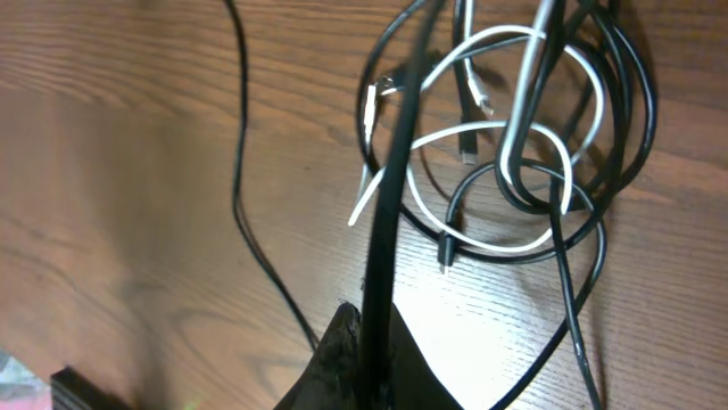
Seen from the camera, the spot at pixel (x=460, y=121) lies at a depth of 9.0 in.
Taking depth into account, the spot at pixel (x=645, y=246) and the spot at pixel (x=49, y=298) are 27.1 in apart.
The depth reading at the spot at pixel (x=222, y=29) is 11.9 in.
